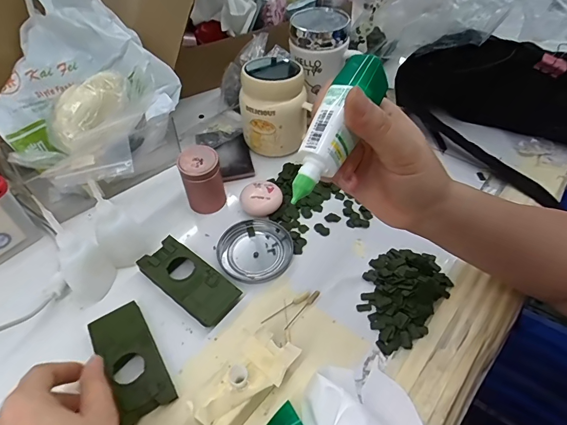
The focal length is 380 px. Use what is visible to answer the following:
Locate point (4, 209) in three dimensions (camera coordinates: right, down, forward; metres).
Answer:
(-0.296, -0.003, 0.404)

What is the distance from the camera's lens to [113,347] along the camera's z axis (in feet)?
1.071

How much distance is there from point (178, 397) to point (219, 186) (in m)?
0.226

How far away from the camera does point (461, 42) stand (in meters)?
0.474

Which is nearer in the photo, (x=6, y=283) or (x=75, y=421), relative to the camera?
(x=75, y=421)

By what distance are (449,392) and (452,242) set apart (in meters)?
0.126

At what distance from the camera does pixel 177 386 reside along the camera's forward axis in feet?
1.061

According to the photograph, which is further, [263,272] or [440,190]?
[263,272]

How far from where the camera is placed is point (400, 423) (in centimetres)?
29.8

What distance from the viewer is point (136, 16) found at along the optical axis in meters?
0.525

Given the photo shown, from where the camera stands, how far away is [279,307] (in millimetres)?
370

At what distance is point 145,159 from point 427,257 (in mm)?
354

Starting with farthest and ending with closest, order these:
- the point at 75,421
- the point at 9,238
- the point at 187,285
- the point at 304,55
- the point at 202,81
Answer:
the point at 202,81 → the point at 304,55 → the point at 9,238 → the point at 187,285 → the point at 75,421

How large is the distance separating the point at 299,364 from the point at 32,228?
328mm

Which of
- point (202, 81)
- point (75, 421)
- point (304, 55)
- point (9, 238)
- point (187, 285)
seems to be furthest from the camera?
point (202, 81)

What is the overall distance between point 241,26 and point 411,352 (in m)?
0.518

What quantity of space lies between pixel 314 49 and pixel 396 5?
0.817 ft

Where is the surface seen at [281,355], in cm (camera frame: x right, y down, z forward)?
(-0.1, 11.5, 30.5)

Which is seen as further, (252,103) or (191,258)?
(252,103)

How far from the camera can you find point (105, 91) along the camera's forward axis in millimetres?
410

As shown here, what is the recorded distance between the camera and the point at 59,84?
0.459 meters

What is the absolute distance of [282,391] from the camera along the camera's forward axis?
320 mm

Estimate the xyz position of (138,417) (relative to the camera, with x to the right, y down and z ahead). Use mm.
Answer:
(-114, 161, 300)
